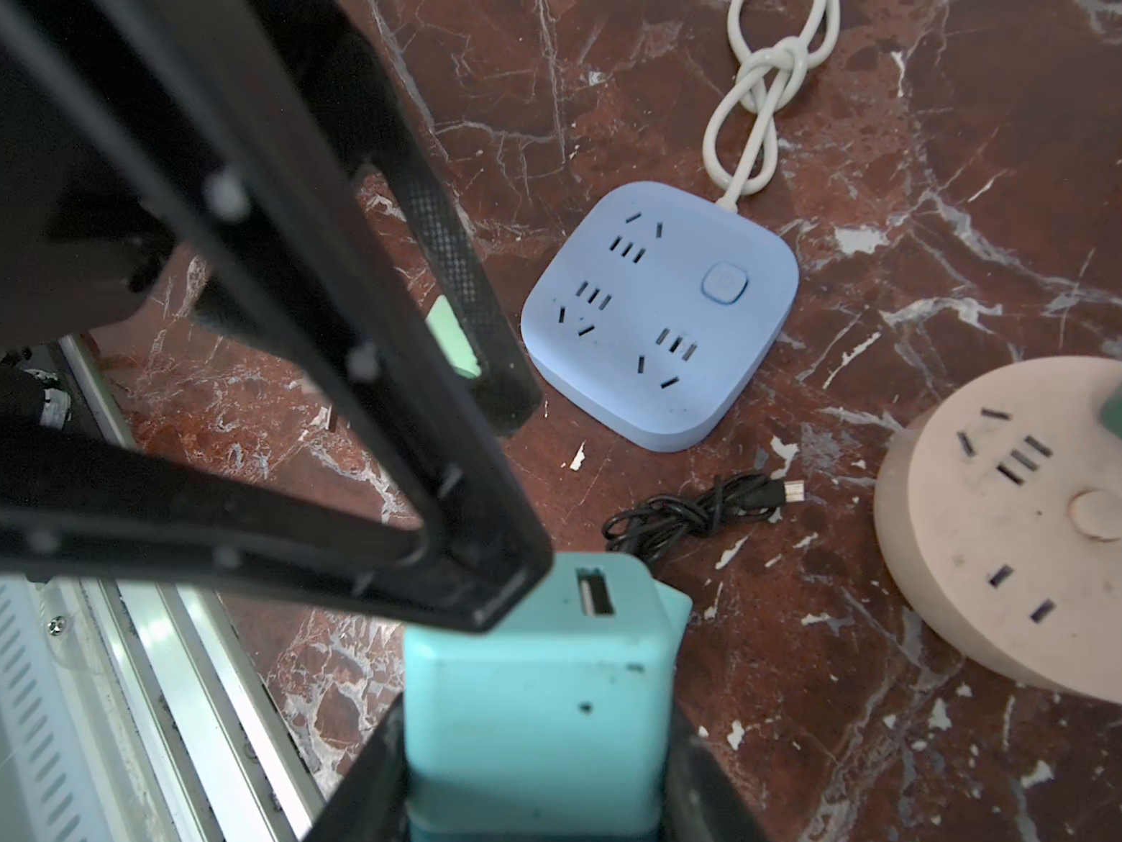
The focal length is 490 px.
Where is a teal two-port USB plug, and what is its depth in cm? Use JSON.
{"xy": [535, 688], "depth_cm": 6.8}
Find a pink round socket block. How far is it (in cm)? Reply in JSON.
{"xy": [1051, 538], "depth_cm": 15.1}
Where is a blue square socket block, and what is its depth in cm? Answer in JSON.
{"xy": [662, 314], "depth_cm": 20.3}
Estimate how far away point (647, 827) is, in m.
0.07
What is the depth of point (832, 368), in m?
0.21
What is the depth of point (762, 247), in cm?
20.1
